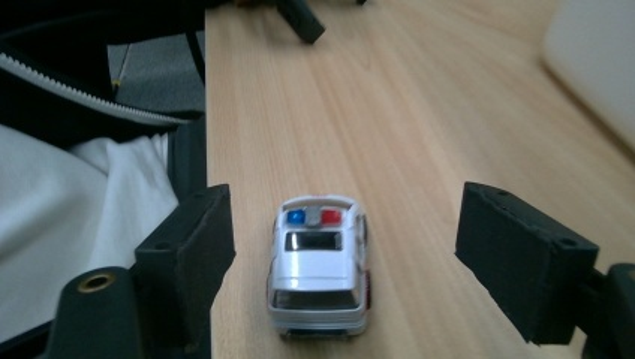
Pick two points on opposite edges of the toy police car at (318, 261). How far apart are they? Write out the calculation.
Actual size ≈ 5.5 cm
Edges: (318, 196), (318, 332)
Size in pixels = 332 − 196 = 136 px
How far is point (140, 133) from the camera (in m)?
0.31
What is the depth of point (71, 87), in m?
0.23
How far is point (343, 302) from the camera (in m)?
0.12
